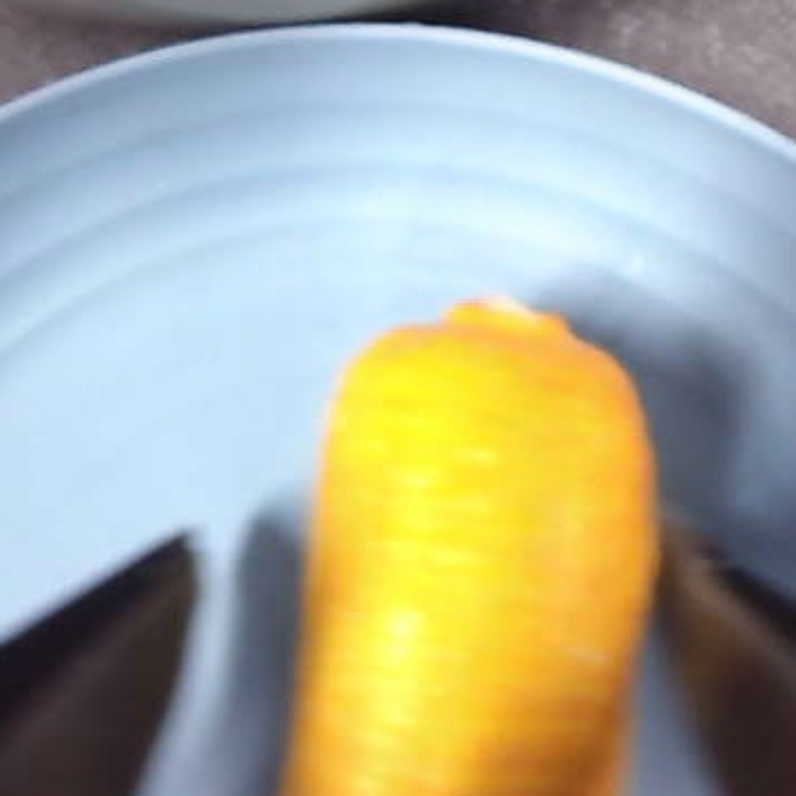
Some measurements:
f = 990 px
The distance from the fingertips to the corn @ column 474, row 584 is 3.5 centimeters.
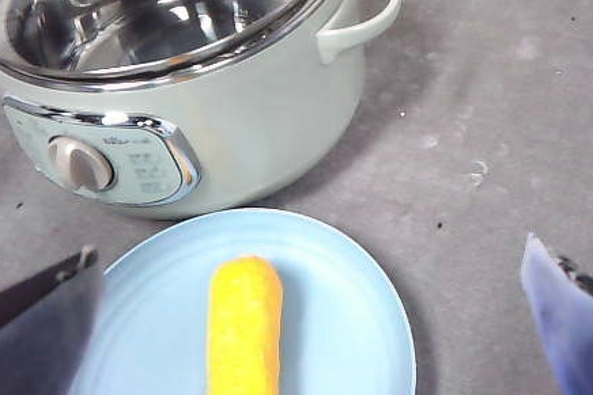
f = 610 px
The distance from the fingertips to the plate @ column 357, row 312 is 23.3 centimeters.
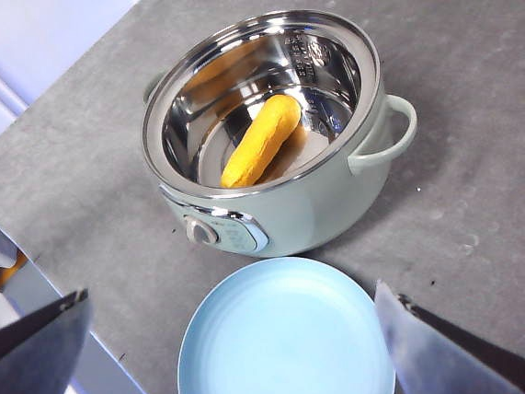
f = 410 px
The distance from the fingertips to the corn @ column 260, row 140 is 32.1 centimeters.
